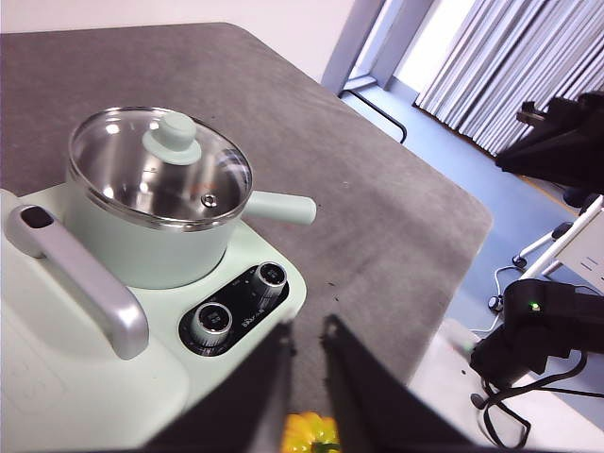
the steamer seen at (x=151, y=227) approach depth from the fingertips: 21.1 centimetres
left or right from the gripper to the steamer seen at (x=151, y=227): Left
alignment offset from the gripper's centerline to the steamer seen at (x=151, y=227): Left: 12.5 centimetres and down: 4.8 centimetres
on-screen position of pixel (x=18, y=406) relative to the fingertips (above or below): Below
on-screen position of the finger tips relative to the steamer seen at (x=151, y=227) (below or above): Below
